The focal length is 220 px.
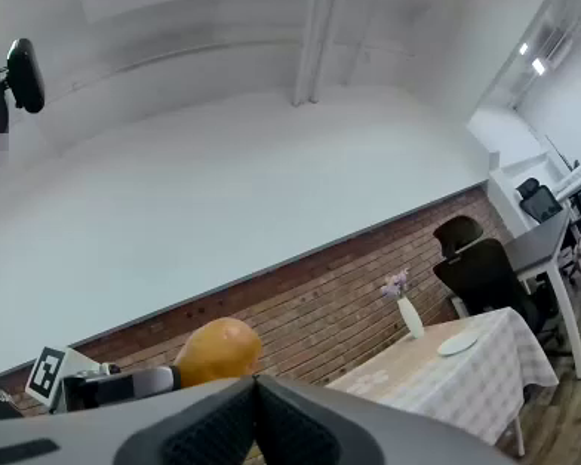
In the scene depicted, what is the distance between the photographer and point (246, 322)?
1.165 meters

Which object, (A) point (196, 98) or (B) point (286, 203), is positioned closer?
(B) point (286, 203)

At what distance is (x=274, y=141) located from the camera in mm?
1744

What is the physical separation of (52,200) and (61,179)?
20.7 cm

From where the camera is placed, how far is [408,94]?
2814 mm

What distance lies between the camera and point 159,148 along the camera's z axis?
152.8 cm

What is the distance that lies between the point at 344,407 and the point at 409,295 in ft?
5.394

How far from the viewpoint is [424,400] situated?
1.482ft

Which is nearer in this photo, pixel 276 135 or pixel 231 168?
pixel 231 168

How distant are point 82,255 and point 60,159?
113.0 cm

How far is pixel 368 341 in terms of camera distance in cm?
124.1

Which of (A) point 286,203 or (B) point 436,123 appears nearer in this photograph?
(A) point 286,203

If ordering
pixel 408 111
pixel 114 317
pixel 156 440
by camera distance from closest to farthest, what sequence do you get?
pixel 156 440 < pixel 114 317 < pixel 408 111

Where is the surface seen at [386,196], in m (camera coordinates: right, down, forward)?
(0.721, -0.282, 1.675)

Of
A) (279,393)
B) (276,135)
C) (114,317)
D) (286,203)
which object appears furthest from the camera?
(276,135)

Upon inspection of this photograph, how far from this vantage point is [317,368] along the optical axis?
43.79 inches

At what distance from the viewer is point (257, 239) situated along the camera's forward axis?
130.0 cm

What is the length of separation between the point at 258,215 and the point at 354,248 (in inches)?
27.33

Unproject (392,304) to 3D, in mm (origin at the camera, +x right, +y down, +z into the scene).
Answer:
(682, 455, 1394)

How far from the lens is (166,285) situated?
3.502 ft

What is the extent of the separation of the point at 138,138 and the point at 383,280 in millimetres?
2171

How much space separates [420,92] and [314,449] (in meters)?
3.767

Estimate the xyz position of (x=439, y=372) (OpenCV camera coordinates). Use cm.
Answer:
(47.6, 40.7, 55.5)
